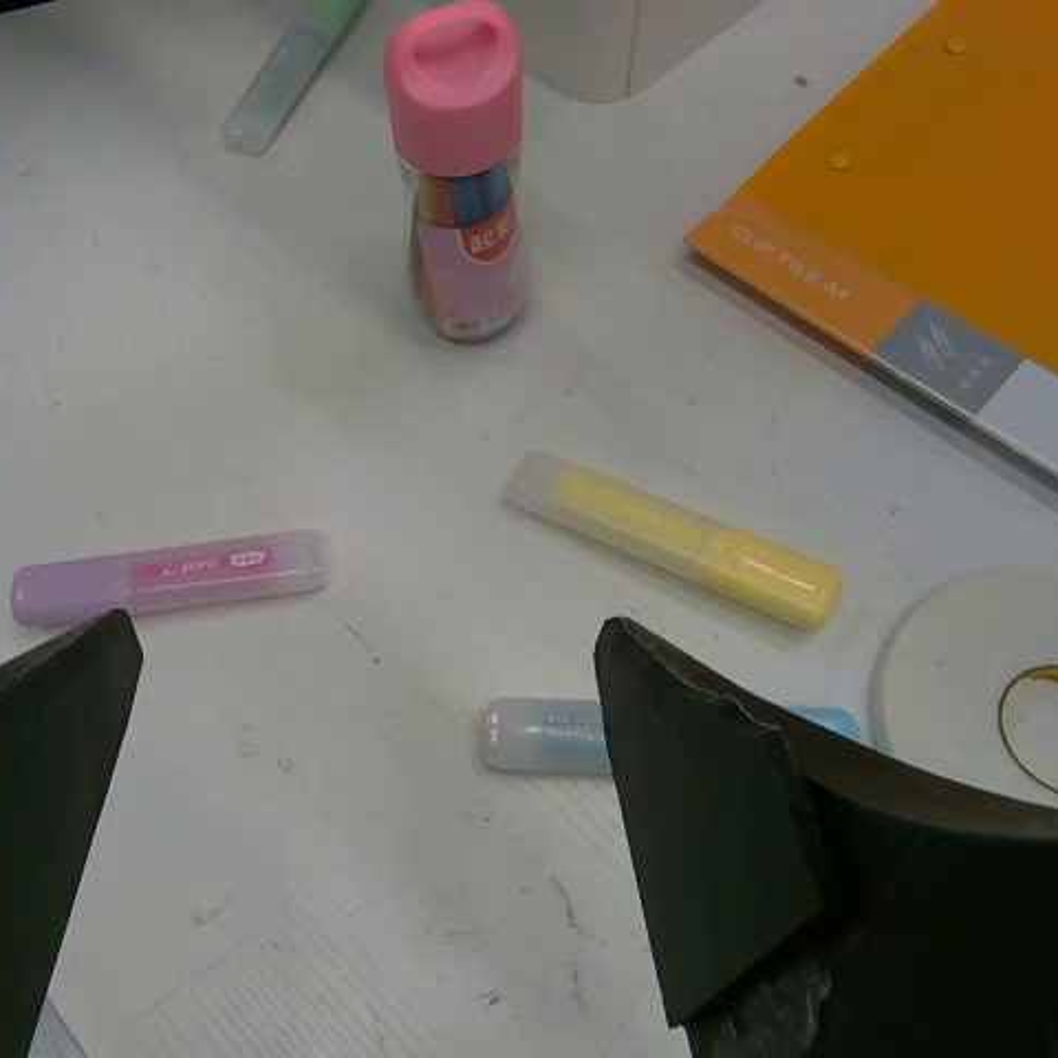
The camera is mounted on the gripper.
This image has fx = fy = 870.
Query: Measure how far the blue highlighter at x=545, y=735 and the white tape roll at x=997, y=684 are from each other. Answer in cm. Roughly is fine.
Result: They're about 15 centimeters apart.
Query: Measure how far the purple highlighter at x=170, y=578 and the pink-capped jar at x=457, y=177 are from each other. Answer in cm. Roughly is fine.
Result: They're about 17 centimeters apart.
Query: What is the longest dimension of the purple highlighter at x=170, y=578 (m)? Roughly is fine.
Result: Around 0.12 meters, longest side.
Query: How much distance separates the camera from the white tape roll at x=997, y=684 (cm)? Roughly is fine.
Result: Roughly 27 centimeters from the viewpoint.
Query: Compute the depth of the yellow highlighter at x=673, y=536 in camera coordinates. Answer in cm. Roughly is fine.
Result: Somewhere near 30 centimeters.
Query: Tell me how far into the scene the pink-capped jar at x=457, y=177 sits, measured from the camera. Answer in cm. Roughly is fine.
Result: That's 28 centimeters.
